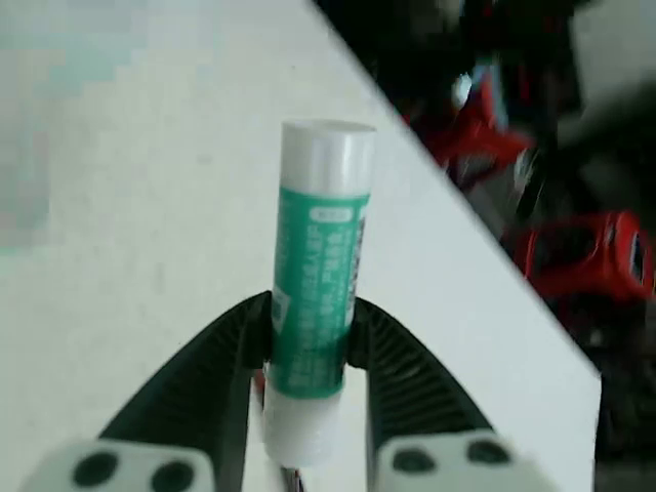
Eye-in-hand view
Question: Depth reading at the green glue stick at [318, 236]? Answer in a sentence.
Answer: It's roughly 11.3 cm from the lens.

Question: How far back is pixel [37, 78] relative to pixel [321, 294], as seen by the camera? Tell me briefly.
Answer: Around 14.2 cm, I think.

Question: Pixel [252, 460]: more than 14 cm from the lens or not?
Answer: Yes.

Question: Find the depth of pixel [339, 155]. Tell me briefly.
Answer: 10.8 cm or so.

